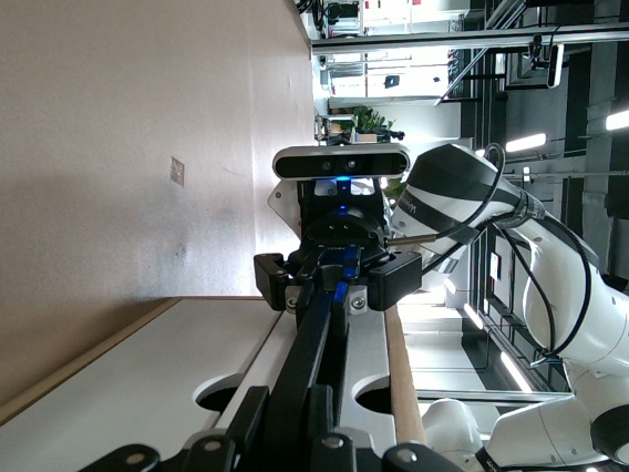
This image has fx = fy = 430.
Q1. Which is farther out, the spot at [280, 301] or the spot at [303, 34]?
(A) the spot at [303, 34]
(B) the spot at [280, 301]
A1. (A)

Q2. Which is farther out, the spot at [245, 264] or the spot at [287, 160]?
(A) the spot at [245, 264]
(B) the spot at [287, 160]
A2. (A)

